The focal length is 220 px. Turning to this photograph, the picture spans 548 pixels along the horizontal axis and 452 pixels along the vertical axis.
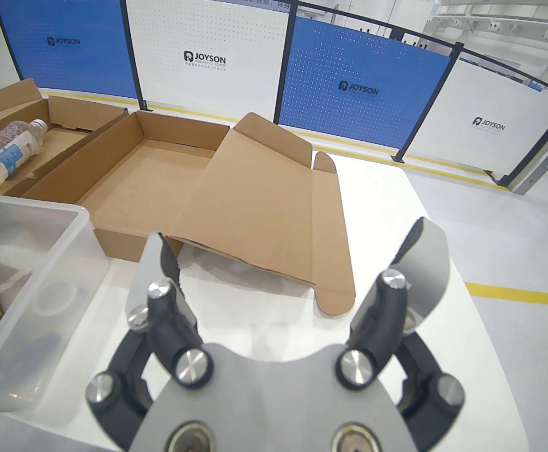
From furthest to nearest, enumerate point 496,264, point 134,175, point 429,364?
point 496,264
point 134,175
point 429,364

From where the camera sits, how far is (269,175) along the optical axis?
1.370 ft

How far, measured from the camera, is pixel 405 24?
212.0 centimetres

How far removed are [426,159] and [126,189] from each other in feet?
9.670

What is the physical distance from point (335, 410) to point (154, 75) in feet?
9.556

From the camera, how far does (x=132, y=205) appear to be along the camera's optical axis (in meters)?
0.367

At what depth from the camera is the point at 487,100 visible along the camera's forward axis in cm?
185.9

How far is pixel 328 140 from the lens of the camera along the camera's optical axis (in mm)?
2420

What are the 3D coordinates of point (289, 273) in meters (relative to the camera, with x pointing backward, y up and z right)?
(-0.290, -0.063, 0.021)

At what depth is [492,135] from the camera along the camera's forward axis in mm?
2075

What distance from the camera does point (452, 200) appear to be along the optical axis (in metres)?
1.935

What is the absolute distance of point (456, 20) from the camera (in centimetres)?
207.9

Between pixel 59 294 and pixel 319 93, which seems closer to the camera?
pixel 59 294

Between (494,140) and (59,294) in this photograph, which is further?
(494,140)

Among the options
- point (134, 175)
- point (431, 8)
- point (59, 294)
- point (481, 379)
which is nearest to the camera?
point (59, 294)

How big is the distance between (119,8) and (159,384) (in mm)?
2887

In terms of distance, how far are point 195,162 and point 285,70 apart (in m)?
2.039

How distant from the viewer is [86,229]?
22.8 centimetres

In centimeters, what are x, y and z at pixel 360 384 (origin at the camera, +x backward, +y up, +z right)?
(-5.3, -4.0, 2.2)

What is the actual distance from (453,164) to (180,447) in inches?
129.44

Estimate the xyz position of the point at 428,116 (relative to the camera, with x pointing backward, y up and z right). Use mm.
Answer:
(-2073, 1107, 1575)

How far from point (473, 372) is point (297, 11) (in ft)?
8.023

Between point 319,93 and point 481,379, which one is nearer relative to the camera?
point 481,379
